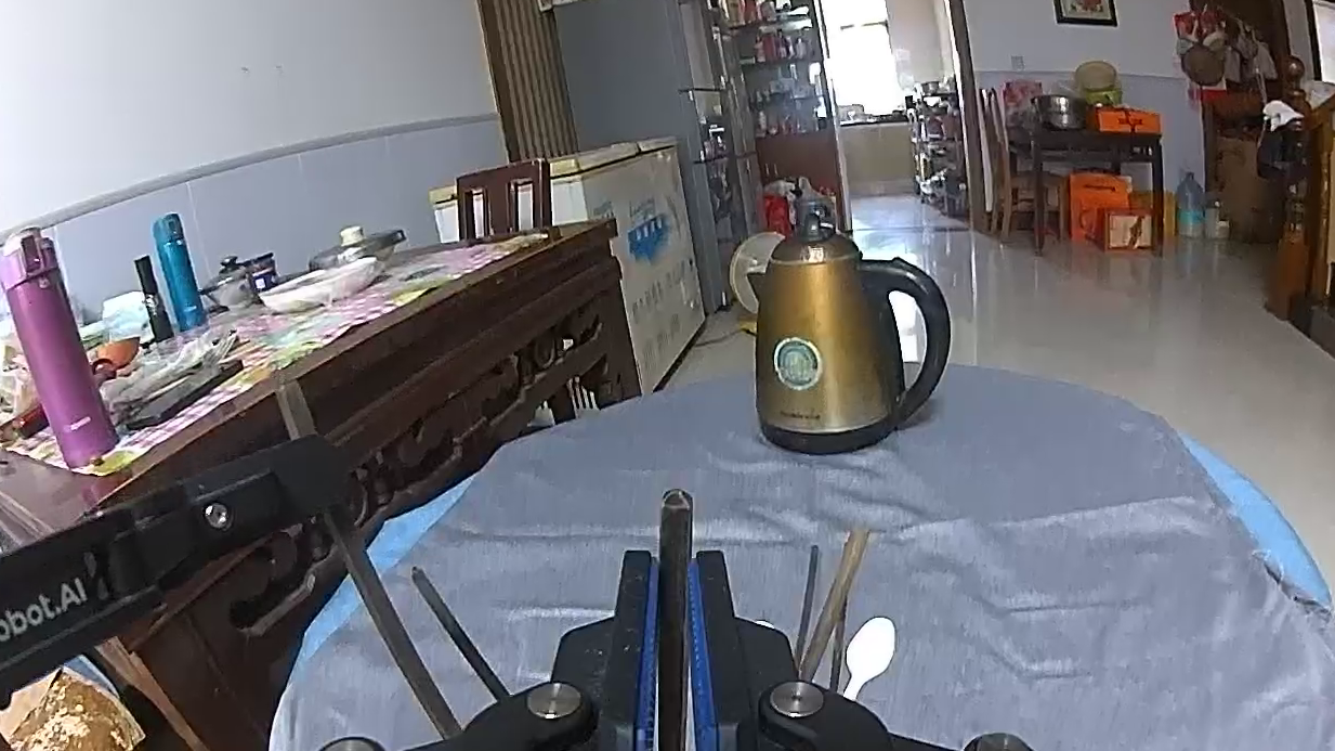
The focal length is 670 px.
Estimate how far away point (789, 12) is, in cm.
411.9
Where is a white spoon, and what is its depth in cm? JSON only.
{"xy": [872, 645], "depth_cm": 41.6}
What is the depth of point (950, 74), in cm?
412.2
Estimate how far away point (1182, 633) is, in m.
0.334
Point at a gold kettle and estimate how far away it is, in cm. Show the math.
Position in the image: (829, 371)
Opposite edges: (769, 439), (892, 260)
Apparent span = √((892 − 769)² + (439 − 260)²) = 217 px
True span ≈ 22.3 cm
Distance from the camera = focal length × true span / apparent span = 670 × 22.3 / 217 = 68.9 cm
